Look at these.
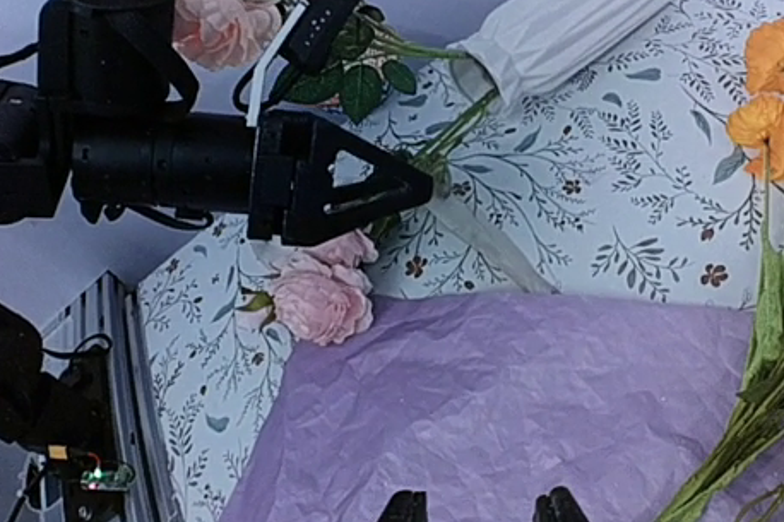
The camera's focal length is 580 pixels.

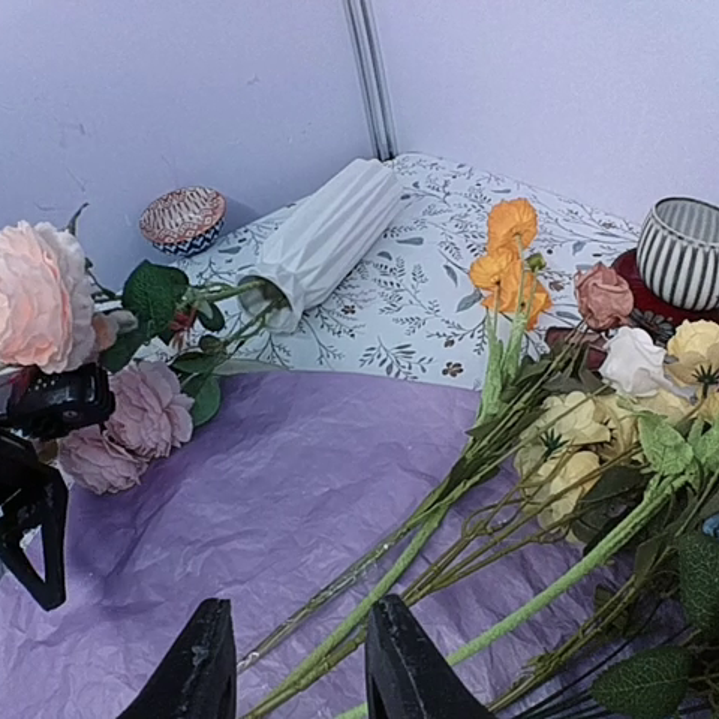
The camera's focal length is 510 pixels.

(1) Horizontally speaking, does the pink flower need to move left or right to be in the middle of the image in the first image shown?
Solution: right
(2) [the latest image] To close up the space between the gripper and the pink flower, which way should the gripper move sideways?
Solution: left
